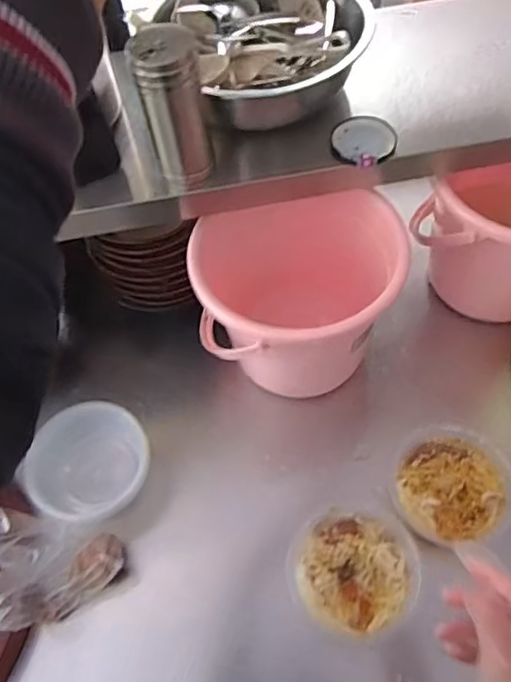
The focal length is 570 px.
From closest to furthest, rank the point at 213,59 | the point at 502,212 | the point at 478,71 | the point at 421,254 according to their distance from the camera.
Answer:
the point at 213,59 < the point at 478,71 < the point at 502,212 < the point at 421,254

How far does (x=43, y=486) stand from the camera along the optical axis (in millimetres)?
725

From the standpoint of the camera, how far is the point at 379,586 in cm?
65.1

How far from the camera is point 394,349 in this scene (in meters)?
0.862

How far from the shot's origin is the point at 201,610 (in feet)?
2.438

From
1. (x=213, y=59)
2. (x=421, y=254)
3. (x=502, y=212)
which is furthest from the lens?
(x=421, y=254)

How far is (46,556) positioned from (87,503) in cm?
10.5

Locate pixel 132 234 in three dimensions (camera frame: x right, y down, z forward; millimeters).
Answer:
(-156, -136, 727)

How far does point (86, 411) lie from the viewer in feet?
2.466

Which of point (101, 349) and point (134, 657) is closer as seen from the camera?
point (134, 657)

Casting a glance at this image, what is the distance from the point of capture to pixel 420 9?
766 mm

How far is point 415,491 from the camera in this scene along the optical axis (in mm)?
704

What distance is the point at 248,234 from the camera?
0.755m

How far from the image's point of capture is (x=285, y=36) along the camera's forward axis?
690mm

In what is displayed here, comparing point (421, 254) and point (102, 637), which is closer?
point (102, 637)

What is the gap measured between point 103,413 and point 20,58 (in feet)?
2.050

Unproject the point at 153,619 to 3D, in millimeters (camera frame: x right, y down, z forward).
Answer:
(-128, 350, 729)

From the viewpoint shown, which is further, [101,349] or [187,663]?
[101,349]

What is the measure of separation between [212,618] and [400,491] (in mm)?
294

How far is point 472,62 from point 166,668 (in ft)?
2.743

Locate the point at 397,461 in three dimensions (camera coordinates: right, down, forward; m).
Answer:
(0.178, 0.151, 0.720)

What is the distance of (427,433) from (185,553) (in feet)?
1.152

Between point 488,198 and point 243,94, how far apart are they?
39.8cm
